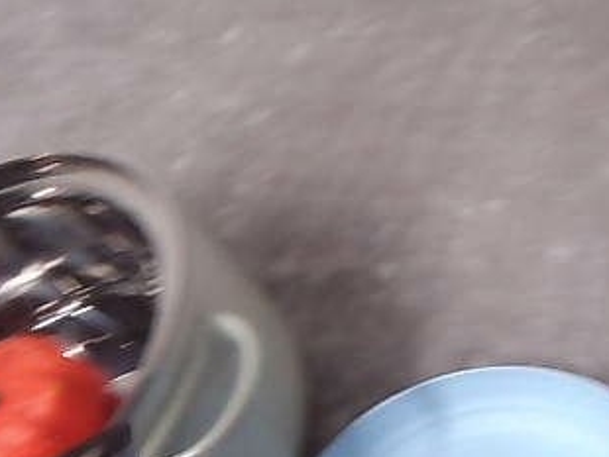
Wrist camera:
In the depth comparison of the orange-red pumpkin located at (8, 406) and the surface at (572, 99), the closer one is the orange-red pumpkin located at (8, 406).
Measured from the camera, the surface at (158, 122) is 68.9 cm away.
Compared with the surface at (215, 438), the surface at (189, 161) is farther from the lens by 32.0 cm.
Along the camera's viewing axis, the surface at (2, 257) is 47.4 cm out.
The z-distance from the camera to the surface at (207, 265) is 38.1 cm.
